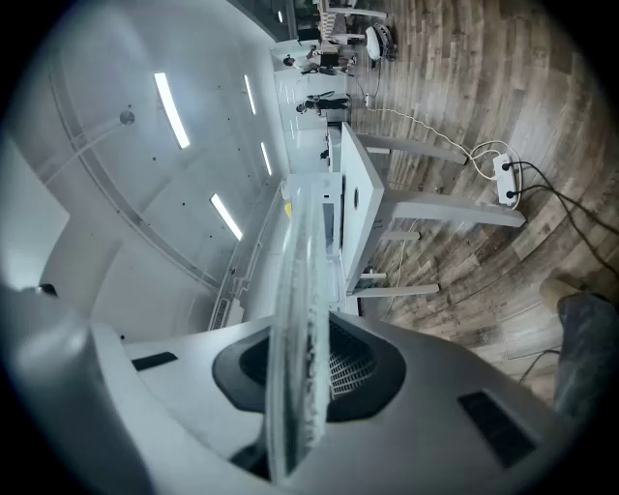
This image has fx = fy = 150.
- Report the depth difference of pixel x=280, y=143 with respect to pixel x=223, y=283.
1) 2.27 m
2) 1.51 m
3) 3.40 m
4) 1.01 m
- 2)
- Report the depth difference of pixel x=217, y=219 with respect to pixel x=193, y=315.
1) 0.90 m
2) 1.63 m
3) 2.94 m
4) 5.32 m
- 1)
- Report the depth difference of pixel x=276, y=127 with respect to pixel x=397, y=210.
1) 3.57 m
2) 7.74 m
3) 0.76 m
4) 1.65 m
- 1)
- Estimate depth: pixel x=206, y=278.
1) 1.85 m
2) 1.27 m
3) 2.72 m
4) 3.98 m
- 3)
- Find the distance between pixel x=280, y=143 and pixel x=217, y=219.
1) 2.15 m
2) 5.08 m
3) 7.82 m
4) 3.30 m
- 4)
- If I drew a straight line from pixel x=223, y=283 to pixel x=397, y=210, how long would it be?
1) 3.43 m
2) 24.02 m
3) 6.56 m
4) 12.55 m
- 1)
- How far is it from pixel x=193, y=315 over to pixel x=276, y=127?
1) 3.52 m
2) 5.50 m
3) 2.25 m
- 2)
